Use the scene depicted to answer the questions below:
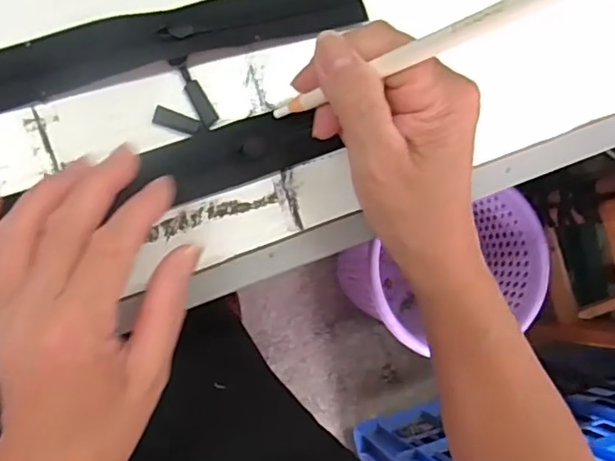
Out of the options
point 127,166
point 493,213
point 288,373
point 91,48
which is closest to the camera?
point 127,166

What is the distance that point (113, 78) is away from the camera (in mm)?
291

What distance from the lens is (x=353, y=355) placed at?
1079 mm

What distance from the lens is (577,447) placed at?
33.7 cm

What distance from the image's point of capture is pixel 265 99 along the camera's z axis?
316 mm

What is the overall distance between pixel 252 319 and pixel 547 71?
2.453 ft

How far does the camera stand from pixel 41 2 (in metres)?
0.28

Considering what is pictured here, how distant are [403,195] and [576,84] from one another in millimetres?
179

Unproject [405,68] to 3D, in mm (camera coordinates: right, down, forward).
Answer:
(40, -69, 261)

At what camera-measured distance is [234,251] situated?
1.004 ft

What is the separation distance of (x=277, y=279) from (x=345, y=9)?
2.467 ft

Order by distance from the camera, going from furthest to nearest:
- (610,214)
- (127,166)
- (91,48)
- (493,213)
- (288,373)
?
(288,373) → (493,213) → (610,214) → (91,48) → (127,166)

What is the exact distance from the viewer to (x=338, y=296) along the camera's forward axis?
108.0cm

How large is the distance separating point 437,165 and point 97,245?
153 millimetres

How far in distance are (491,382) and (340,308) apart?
761mm

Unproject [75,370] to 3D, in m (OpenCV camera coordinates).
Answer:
(-0.090, 0.054, 0.207)

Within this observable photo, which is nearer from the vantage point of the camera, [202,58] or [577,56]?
[202,58]

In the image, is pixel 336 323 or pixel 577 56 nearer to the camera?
pixel 577 56

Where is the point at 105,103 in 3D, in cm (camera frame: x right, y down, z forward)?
(-10.5, -6.5, 28.9)

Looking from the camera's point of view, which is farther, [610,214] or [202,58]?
[610,214]

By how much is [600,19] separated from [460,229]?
0.612ft

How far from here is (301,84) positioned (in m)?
0.29

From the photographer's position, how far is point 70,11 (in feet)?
0.94
